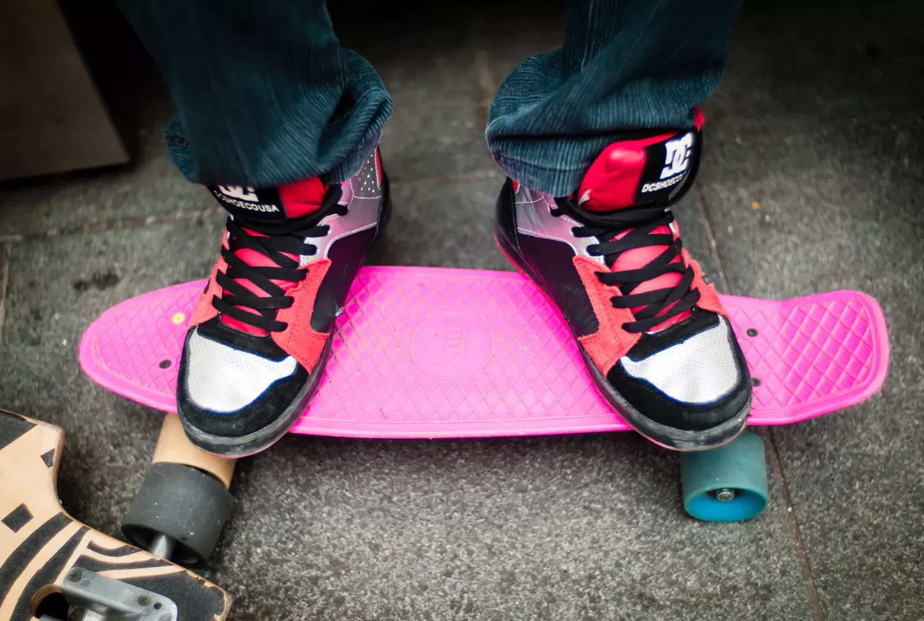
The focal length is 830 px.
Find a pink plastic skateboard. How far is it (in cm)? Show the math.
Position in the image: (512, 367)
Endpoints: (85, 345), (878, 384)
Apparent size = sqrt((878 - 85)**2 + (384 - 345)**2) = 794 px
Physical size ~ 56.4 cm
Depth = focal length * physical size / apparent size = 830 * 56.4 / 794 = 59.0 cm
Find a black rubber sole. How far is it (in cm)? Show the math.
Position in the image: (626, 407)
Endpoints: (494, 239), (709, 448)
Apparent size = sqrt((709 - 494)**2 + (448 - 239)**2) = 300 px
Physical size ~ 19.6 cm
Depth = focal length * physical size / apparent size = 830 * 19.6 / 300 = 54.2 cm
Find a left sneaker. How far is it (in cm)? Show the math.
Position in the image: (636, 291)
Endpoints: (586, 175), (708, 446)
Apparent size = sqrt((708 - 586)**2 + (446 - 175)**2) = 297 px
Physical size ~ 19.9 cm
Depth = focal length * physical size / apparent size = 830 * 19.9 / 297 = 55.6 cm
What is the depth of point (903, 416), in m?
0.629
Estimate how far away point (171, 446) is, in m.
0.569
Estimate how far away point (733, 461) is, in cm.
55.3
